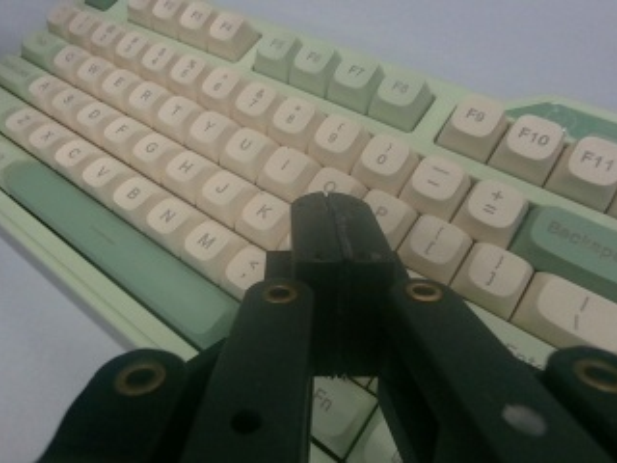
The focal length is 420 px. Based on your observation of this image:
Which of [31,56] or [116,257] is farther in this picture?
[31,56]

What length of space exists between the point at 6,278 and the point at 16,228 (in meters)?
0.028

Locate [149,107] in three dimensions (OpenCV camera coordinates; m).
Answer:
(-0.066, -0.051, 0.170)

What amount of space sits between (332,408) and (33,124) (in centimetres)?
16.8

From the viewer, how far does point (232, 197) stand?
0.467 ft

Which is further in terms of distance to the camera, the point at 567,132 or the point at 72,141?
the point at 72,141

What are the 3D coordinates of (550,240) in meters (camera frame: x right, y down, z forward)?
(0.067, 0.002, 0.117)

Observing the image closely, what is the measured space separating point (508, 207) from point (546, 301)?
0.028 meters

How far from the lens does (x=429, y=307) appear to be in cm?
7.1

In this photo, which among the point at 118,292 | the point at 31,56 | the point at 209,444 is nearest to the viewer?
the point at 209,444

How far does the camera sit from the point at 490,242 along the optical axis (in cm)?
12.5

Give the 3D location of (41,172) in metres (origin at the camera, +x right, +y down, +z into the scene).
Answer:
(-0.107, -0.024, 0.163)

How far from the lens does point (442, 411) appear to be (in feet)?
0.184

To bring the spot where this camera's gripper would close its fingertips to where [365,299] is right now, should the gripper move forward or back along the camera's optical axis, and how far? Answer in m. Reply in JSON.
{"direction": "back", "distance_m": 0.032}

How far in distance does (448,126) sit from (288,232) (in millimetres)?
64

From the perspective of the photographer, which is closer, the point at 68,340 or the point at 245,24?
the point at 68,340

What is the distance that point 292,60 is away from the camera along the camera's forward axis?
0.549 ft

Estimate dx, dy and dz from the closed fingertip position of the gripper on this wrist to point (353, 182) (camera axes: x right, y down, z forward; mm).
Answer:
(9, -25, 26)

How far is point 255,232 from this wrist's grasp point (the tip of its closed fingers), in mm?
34

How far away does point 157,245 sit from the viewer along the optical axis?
5.57 inches

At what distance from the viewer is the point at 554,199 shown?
129 millimetres

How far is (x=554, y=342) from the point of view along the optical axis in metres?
0.111

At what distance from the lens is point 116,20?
8.29 inches

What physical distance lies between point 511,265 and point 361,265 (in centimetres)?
6.0

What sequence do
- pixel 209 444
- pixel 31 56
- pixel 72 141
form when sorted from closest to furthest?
pixel 209 444, pixel 72 141, pixel 31 56

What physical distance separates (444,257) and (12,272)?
173 mm

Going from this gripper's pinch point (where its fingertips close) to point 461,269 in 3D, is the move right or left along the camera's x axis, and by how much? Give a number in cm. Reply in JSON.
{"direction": "right", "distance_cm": 3.9}
